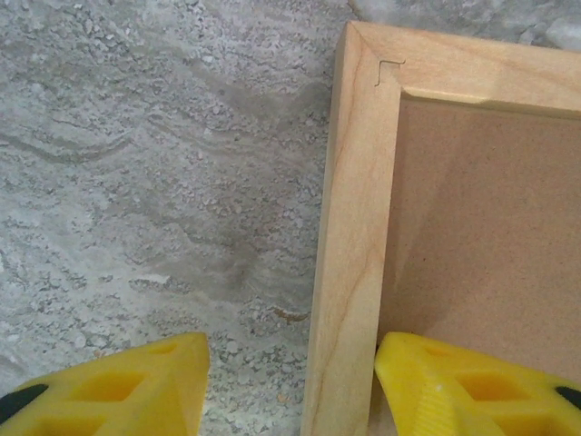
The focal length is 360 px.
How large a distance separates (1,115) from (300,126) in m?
0.081

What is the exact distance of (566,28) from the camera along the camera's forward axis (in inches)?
4.17

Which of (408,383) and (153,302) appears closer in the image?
(408,383)

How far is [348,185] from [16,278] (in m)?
0.093

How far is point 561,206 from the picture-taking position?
0.099m

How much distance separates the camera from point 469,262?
0.097m

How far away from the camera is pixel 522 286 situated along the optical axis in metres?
0.098

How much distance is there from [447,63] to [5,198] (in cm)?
12.1

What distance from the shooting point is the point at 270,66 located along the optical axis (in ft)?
0.327

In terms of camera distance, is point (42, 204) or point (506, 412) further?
point (42, 204)

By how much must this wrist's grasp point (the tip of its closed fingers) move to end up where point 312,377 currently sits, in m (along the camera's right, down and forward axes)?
(0.003, 0.005, -0.003)

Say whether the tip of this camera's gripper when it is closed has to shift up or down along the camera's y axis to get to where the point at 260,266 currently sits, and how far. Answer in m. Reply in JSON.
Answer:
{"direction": "up", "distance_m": 0.021}

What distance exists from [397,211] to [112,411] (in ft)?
0.248

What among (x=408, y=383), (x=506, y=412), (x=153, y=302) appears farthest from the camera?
(x=153, y=302)

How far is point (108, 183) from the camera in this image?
0.319ft

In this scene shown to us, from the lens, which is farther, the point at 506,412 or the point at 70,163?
the point at 70,163

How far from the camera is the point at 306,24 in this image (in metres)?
0.100

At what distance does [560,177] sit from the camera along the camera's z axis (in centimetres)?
9.8

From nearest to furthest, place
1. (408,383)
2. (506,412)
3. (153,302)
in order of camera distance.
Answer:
(506,412), (408,383), (153,302)

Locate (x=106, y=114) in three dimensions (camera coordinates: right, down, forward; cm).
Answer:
(-5.1, -2.8, 9.7)

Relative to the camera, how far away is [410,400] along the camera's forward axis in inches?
3.06

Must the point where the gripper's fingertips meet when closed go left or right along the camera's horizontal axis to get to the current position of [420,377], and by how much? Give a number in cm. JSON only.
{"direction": "right", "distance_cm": 2.4}

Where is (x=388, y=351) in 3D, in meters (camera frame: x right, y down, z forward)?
(0.024, 0.033, 0.089)

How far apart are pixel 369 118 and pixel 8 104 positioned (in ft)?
0.314

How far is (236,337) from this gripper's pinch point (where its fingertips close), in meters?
0.020

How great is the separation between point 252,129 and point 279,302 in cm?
4.9

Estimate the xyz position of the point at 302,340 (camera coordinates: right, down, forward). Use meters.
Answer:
(0.002, 0.035, 0.103)
